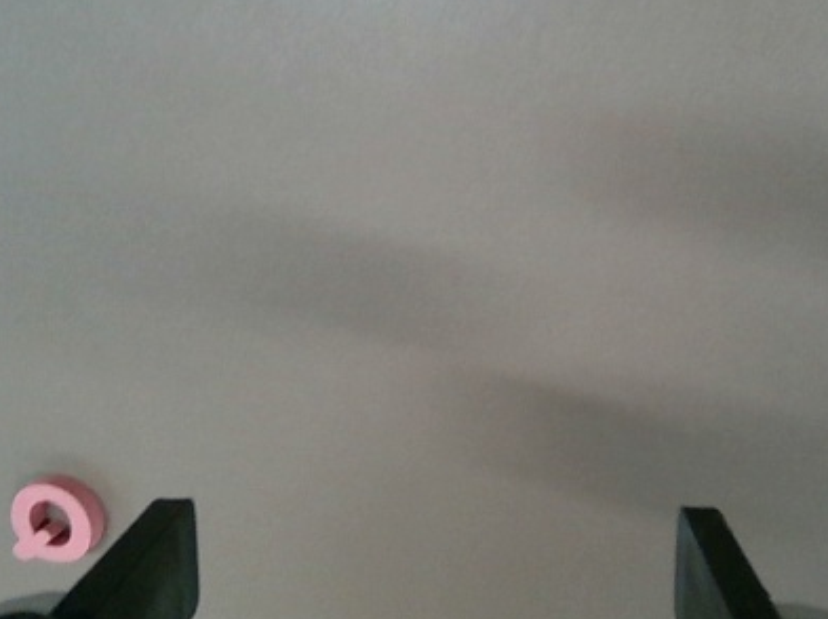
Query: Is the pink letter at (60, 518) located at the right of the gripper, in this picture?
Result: No.
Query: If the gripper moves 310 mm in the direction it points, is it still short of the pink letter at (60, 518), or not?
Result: No.
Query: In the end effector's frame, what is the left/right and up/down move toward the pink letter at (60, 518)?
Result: 151 mm left / 56 mm down.
